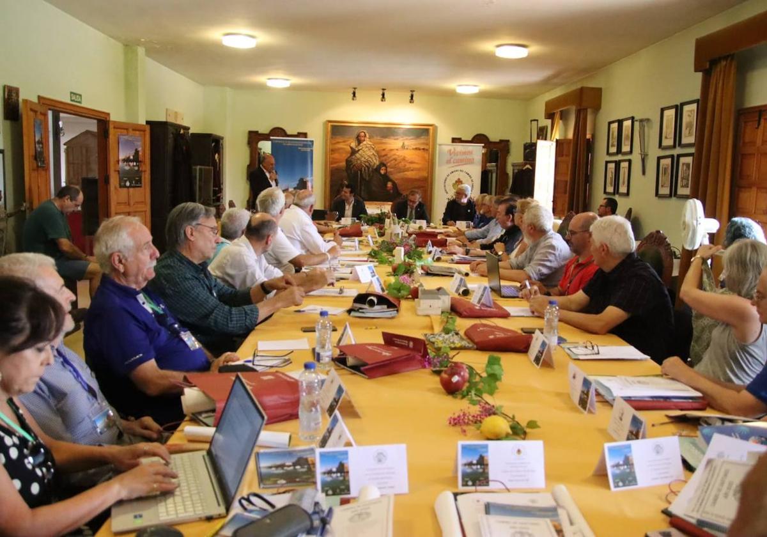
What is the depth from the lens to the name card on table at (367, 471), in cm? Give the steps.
Edge pixels: (315, 471), (408, 468)
Real span across the line of sight: about 21.0 cm
Span in pixels = sqrt((408 - 315)^2 + (471 - 468)^2) = 93 px
Focal length: about 660 px
Distance from the camera = focal length * real span / span in pixels = 660 * 21.0 / 93 = 149.0 cm
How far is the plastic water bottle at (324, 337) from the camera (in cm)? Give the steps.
Edge pixels: (323, 309), (323, 370)
Real span across the line of sight: about 24.7 cm
Span in pixels = 370 - 309 = 61 px
Distance from the camera = focal length * real span / span in pixels = 660 * 24.7 / 61 = 267.2 cm
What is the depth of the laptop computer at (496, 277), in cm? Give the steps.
Edge pixels: (486, 252), (514, 297)
Real span across the line of sight: about 34.7 cm
Span in pixels = sqrt((514 - 486)^2 + (297 - 252)^2) = 53 px
Distance from the camera = focal length * real span / span in pixels = 660 * 34.7 / 53 = 432.1 cm
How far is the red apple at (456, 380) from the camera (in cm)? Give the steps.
Edge pixels: (454, 361), (454, 394)
Real span across the line of sight: about 10.9 cm
Span in pixels = 394 - 361 = 33 px
Distance from the camera = focal length * real span / span in pixels = 660 * 10.9 / 33 = 218.0 cm
